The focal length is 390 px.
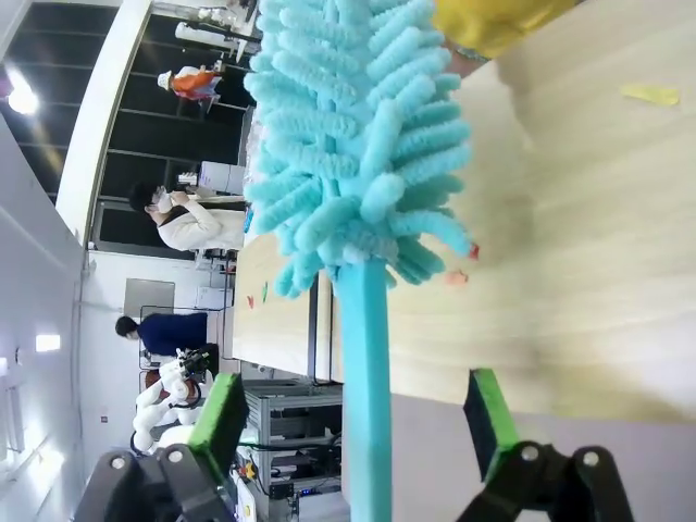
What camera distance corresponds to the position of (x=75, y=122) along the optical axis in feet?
15.155

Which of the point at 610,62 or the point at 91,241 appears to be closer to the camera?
the point at 610,62

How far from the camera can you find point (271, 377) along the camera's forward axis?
3.123 m

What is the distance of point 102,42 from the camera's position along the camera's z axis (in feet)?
15.275

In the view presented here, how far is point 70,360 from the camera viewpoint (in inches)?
183.60

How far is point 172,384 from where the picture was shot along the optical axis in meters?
2.012

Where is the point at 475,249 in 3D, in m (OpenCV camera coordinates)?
(0.073, -0.011, 0.218)

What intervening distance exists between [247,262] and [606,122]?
58.9cm

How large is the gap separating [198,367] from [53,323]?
3.117 m

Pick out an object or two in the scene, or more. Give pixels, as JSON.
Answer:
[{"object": "teal fluffy duster", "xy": [348, 141]}]

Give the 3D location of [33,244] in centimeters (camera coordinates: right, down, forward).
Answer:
(-297.1, -22.9, 285.4)

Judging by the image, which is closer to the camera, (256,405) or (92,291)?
(256,405)

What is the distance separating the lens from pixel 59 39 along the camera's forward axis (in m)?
4.242

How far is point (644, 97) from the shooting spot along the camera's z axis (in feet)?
0.414

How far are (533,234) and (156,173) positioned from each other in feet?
21.018

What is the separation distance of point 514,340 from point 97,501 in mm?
189

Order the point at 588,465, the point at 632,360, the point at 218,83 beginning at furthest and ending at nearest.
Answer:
the point at 218,83
the point at 632,360
the point at 588,465

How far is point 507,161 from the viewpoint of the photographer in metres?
0.199
